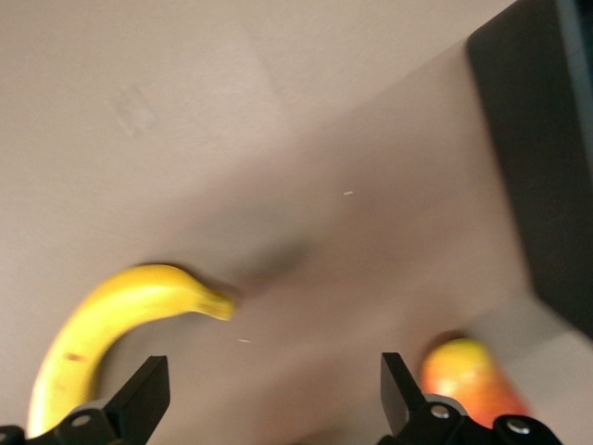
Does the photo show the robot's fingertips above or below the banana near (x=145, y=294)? below
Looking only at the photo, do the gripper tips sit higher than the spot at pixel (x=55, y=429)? yes
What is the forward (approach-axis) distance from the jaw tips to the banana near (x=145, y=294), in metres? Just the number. 0.080
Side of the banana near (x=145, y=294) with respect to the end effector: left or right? left
